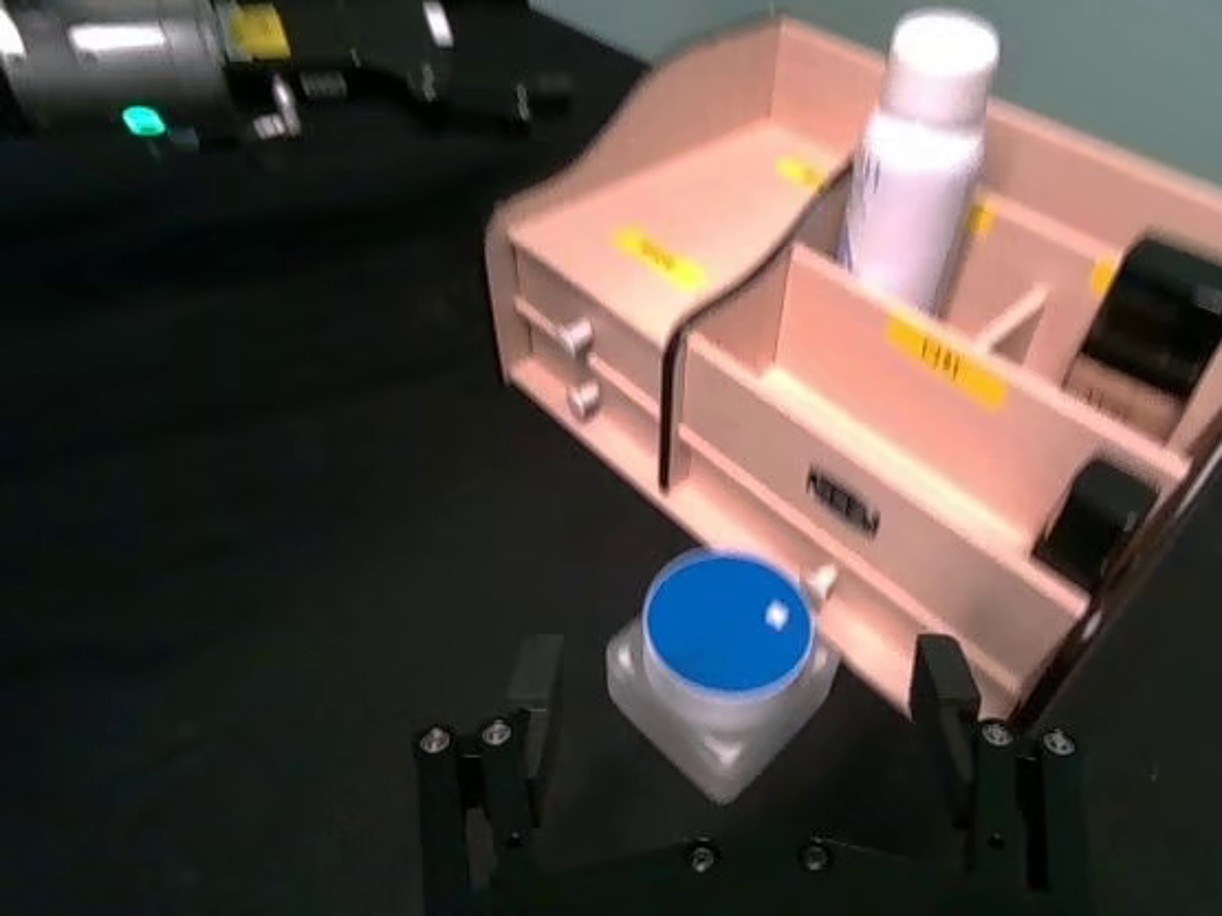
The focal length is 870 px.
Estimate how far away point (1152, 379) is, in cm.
28.1
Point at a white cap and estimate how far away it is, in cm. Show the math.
Position in the image: (941, 47)
Edges: (891, 58), (991, 75)
Span in pixels = sqrt((991 - 891)^2 + (75 - 58)^2) = 101 px
Real span ≈ 3.2 cm
Distance = focal length * real span / span in pixels = 870 * 3.2 / 101 = 27.6 cm
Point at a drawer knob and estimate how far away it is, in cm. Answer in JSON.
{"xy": [584, 399], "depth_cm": 38.4}
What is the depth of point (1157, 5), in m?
0.440
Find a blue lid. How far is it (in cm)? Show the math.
Position in the image: (727, 619)
Edges: (649, 600), (812, 647)
Span in pixels = sqrt((812 - 649)^2 + (647 - 600)^2) = 170 px
Real span ≈ 5.3 cm
Distance = focal length * real span / span in pixels = 870 * 5.3 / 170 = 27.1 cm
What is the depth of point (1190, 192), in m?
0.329
